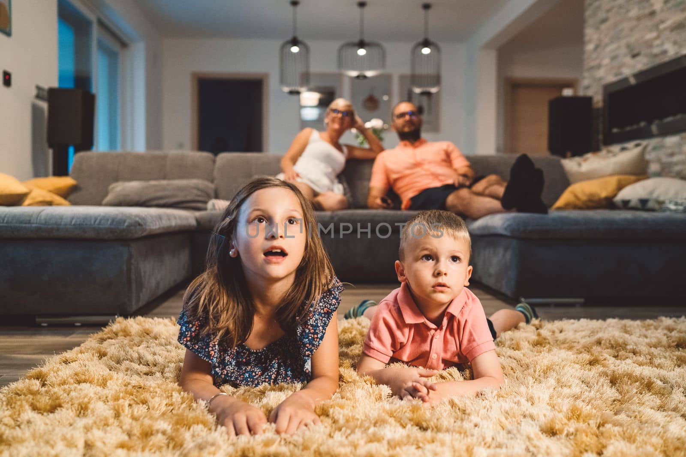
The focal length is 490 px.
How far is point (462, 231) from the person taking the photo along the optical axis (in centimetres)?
108

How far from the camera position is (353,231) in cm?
289

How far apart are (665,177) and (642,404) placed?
2927mm

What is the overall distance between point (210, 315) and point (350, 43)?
4700 mm

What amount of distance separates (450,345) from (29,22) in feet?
13.0

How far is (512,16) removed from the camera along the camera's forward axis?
18.4 ft

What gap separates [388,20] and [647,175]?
408 centimetres

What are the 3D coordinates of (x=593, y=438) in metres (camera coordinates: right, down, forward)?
(0.40, 0.34, 0.78)

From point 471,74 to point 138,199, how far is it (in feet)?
18.4

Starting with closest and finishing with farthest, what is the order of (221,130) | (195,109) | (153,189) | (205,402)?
(205,402) → (153,189) → (195,109) → (221,130)

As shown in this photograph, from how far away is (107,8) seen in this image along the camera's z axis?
4.92 m

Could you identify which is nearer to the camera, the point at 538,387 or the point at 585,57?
the point at 538,387

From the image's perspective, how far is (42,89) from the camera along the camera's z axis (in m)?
3.82

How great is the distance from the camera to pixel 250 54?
726 cm

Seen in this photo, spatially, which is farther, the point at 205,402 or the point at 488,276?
the point at 488,276

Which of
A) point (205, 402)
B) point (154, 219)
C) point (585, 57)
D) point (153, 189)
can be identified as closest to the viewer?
point (205, 402)

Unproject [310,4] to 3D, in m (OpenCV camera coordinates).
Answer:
(-0.39, -2.68, 5.88)

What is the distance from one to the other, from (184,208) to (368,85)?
15.7ft

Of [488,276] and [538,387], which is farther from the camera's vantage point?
[488,276]

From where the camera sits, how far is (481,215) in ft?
9.05

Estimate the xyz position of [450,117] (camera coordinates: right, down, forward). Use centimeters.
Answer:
(164, -170, 750)

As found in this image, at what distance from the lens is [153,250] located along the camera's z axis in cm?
217

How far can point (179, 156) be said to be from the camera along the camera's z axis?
137 inches
